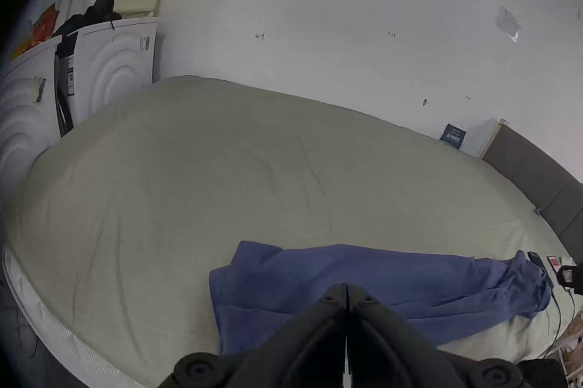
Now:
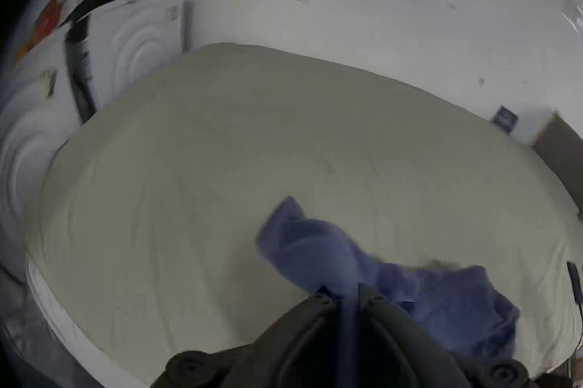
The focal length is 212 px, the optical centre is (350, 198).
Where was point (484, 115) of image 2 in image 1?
[432, 134]
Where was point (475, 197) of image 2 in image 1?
[416, 197]
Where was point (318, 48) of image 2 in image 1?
[274, 81]
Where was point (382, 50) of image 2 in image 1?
[331, 81]
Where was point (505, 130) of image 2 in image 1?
[454, 145]
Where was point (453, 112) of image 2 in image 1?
[399, 132]
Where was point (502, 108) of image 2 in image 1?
[449, 126]
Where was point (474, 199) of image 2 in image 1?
[415, 198]
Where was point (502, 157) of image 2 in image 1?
[447, 166]
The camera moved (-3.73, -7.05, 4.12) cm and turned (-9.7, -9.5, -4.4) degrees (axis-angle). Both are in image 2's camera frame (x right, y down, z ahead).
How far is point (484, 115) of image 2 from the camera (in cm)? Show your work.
Same point in image 1: (432, 134)
Lens distortion: too large to triangulate
Depth by eye ≈ 103.4 cm
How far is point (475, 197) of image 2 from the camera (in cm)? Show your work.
Same point in image 1: (416, 197)
Lens distortion: too large to triangulate
Depth by eye ≈ 44.7 cm
